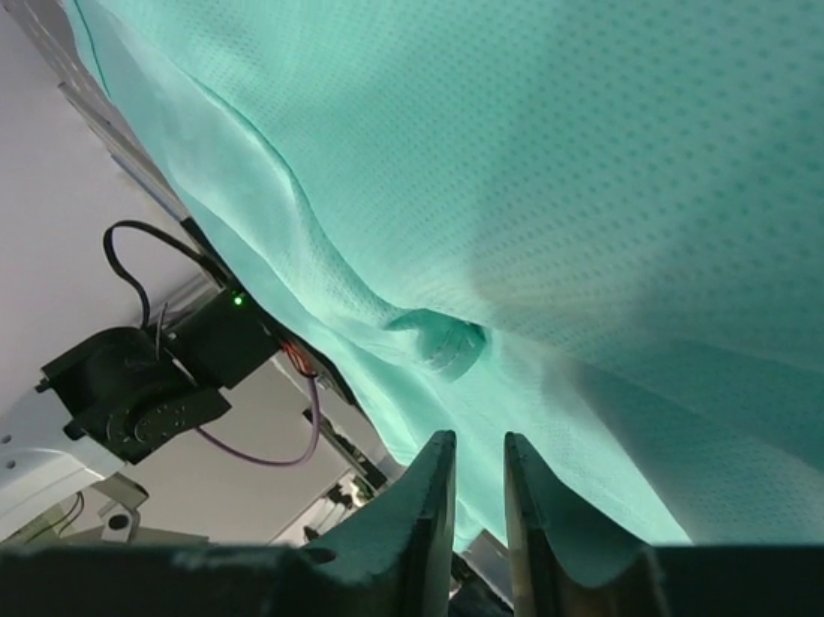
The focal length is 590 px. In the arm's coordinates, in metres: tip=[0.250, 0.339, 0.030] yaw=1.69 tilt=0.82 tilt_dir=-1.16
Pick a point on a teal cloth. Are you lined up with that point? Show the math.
Teal cloth: pixel (644, 235)
Going straight down, the gripper lands at: (537, 388)
Error right in the image ≈ 0.020 m
Error up in the image ≈ 0.087 m
Image right, in the arm's axes = (cos(yaw), sin(yaw)) = (cos(1.69), sin(1.69)) = (-0.119, 0.993)
Image up, in the arm's axes = (-sin(yaw), cos(yaw)) = (-0.993, -0.119)
Move = error right * image right + error up * image up = 0.020 * (-0.119, 0.993) + 0.087 * (-0.993, -0.119) = (-0.089, 0.010) m
Goal = tip + move = (0.250, 0.339) + (-0.089, 0.010) = (0.161, 0.349) m
Length of the move = sqrt((-0.089)^2 + 0.010^2) = 0.090 m
Lined up (within 0.02 m)? 0.090 >= 0.02, so no
